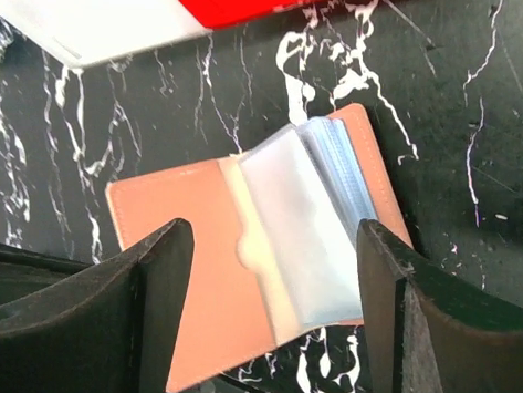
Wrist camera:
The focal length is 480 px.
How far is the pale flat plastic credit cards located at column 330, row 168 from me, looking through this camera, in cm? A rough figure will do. 22
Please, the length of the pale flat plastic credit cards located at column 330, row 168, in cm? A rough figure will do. 9
